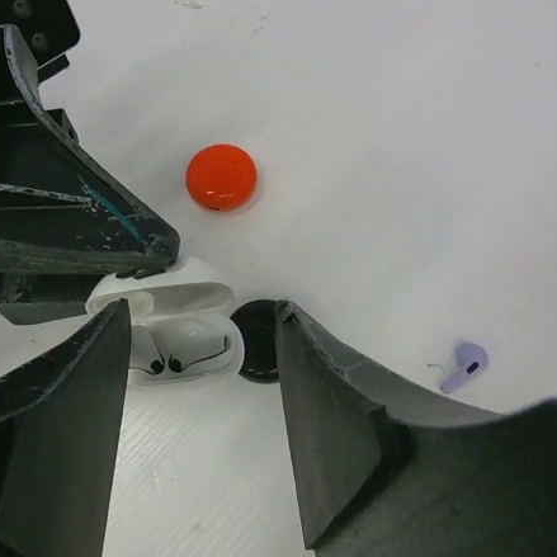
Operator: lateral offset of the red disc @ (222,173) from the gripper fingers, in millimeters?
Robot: Right: 11 mm.
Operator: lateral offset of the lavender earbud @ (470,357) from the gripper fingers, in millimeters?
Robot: Right: 146 mm.
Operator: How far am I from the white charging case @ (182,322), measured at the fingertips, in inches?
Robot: Approximately 0.4 in.
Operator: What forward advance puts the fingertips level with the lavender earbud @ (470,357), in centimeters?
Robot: Approximately 4.5 cm.
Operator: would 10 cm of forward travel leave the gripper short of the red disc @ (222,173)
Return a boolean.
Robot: True
